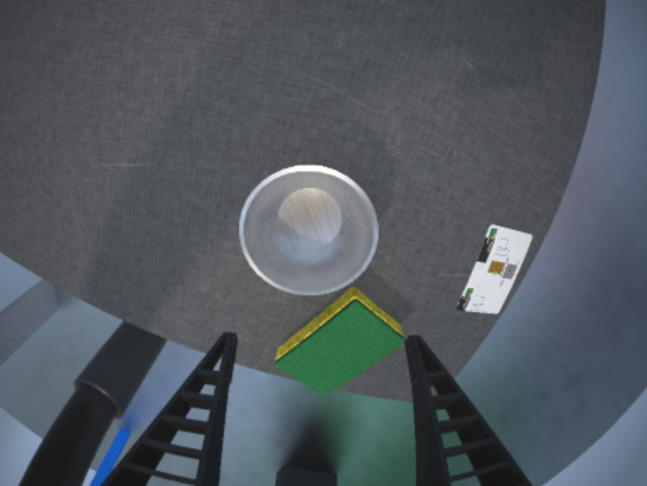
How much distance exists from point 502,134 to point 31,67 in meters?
0.44

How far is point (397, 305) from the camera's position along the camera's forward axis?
10.46 inches

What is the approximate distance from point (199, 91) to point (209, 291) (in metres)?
0.17

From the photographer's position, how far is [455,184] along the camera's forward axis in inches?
8.76

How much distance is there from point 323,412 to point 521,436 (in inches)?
70.33

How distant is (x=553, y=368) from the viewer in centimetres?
147.9

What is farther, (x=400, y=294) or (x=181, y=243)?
(x=400, y=294)

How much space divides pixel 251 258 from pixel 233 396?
157.2cm

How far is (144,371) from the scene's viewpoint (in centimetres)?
40.1

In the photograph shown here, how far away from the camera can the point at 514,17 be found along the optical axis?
16.6 cm

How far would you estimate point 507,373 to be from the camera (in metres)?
1.45

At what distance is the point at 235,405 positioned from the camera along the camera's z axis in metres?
1.51

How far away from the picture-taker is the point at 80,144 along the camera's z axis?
20.1cm

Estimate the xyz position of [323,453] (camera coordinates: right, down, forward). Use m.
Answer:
(0.038, 1.402, 1.726)

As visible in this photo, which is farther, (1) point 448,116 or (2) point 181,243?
(2) point 181,243

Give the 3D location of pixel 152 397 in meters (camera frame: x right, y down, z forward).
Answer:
(-1.030, 0.984, 1.533)
